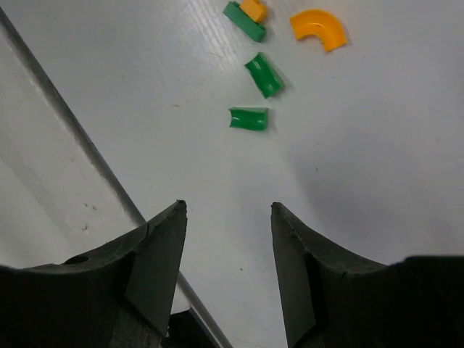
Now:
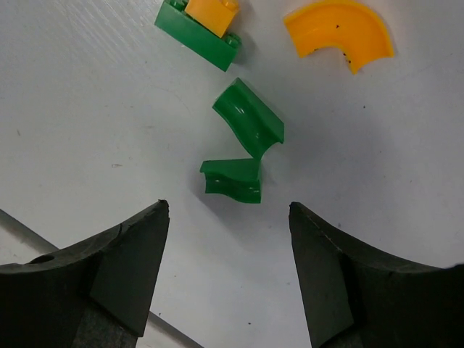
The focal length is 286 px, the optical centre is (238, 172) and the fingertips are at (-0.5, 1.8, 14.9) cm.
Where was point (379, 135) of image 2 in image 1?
[341, 97]
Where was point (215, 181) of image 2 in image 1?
[237, 119]
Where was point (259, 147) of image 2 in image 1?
[269, 93]
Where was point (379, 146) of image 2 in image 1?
[341, 105]
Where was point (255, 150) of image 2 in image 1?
[266, 94]
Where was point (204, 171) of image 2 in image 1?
[230, 110]
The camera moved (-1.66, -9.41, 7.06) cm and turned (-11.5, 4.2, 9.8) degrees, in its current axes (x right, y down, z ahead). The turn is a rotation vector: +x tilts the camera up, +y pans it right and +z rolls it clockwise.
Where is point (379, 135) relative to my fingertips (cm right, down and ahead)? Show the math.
Same point in image 1: (341, 97)
Lens distortion: small
Corrected for the turn = (341, 97) rotated by (11.5, -4.2, -9.8) degrees = (305, 18)
Shift in y = 18 - 135 = -117 px
Pixels from centre = 18 - 172 = -154 px
Depth = (focal length * move down - pixels from centre * move ahead) / shift = (286 * (-9.41) - (-154) * 7.06) / (-117) = (-2691.26 - (-1087.24)) / (-117) = -1604.02 / (-117) = 13.7 cm
Right of the camera = (x - centre x) * depth / focal length = (379 - 238) * 13.7 / 286 = 6.8 cm
Down from the camera = (y - centre y) * depth / focal length = (135 - 172) * 13.7 / 286 = -1.8 cm
From the fingertips = (right, down, depth) - fingertips = (6.8, -1.8, 13.7) - (-0.5, 1.8, 14.9) = (7.3, -3.6, -1.2) cm
Between the fingers? no
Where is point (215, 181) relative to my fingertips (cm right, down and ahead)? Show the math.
Same point in image 1: (237, 119)
Lens distortion: small
Corrected for the turn = (237, 119) rotated by (11.5, -4.2, -9.8) degrees = (201, 59)
Shift in y = 59 - 181 = -122 px
Pixels from centre = 59 - 172 = -113 px
Depth = (focal length * move down - pixels from centre * move ahead) / shift = (286 * (-9.41) - (-113) * 7.06) / (-122) = (-2691.26 - (-797.78)) / (-122) = -1893.48 / (-122) = 15.5 cm
Right of the camera = (x - centre x) * depth / focal length = (215 - 238) * 15.5 / 286 = -1.2 cm
Down from the camera = (y - centre y) * depth / focal length = (181 - 172) * 15.5 / 286 = 0.5 cm
From the fingertips = (right, down, depth) - fingertips = (-1.2, 0.5, 15.5) - (-0.5, 1.8, 14.9) = (-0.7, -1.3, 0.6) cm
Between the fingers? maybe
